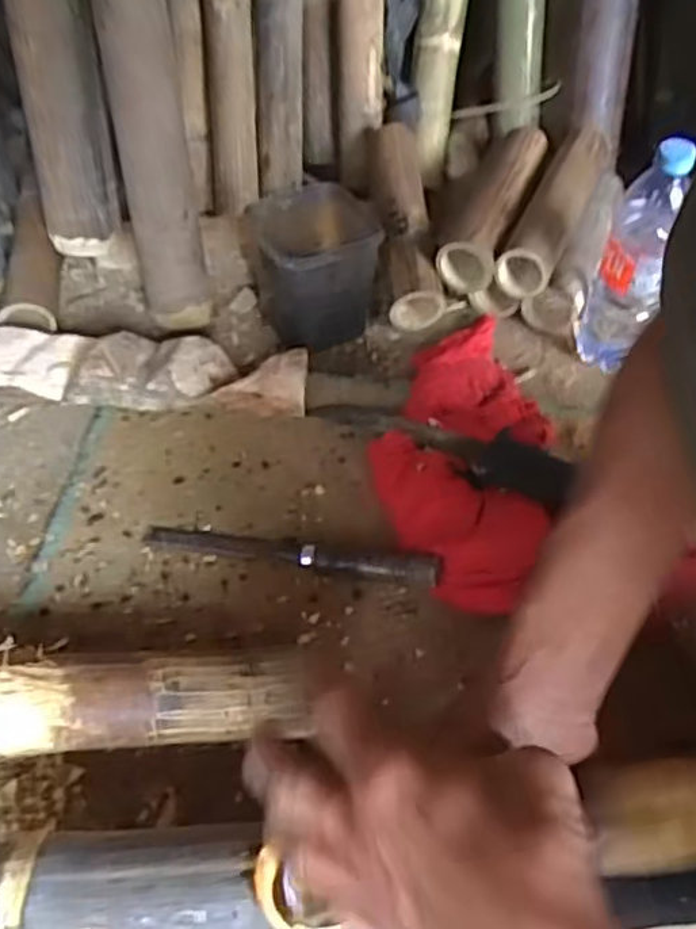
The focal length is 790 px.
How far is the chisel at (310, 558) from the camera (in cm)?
63.6
